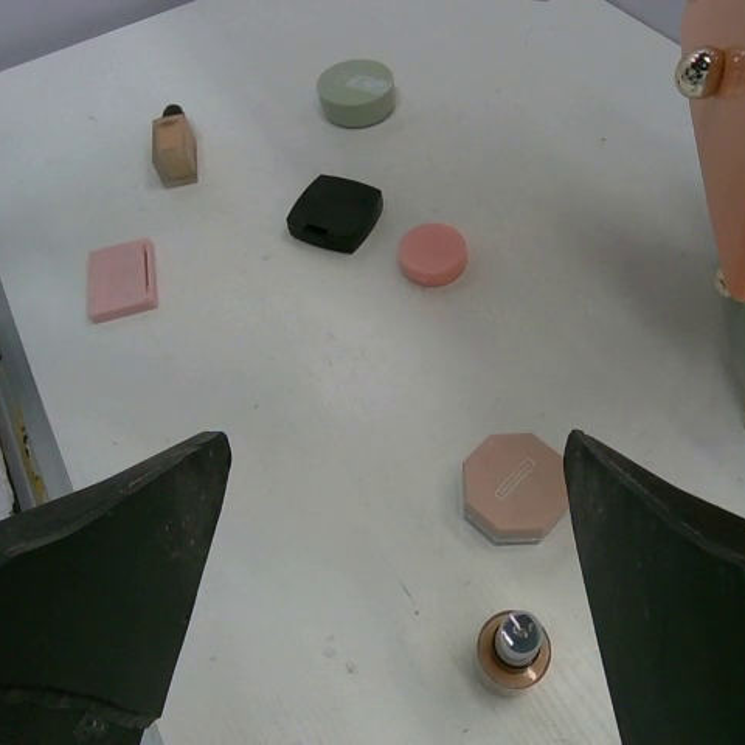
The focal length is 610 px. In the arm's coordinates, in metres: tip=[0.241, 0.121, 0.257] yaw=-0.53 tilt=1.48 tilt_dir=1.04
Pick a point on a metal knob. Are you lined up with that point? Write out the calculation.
Metal knob: pixel (702, 69)
Spot straight below the gripper: (424, 643)
Error right in the image ≈ 0.133 m
Error up in the image ≈ 0.203 m
Image right, in the arm's axes = (cos(yaw), sin(yaw)) = (cos(-0.53), sin(-0.53)) = (0.863, -0.506)
Image up, in the arm's axes = (-sin(yaw), cos(yaw)) = (0.506, 0.863)
Move = error right * image right + error up * image up = 0.133 * (0.863, -0.506) + 0.203 * (0.506, 0.863) = (0.217, 0.108) m
New position = tip + move = (0.241, 0.121) + (0.217, 0.108) = (0.458, 0.229) m
Length of the move = sqrt(0.217^2 + 0.108^2) = 0.242 m
Lined up (within 0.02 m)? 0.242 >= 0.02, so no
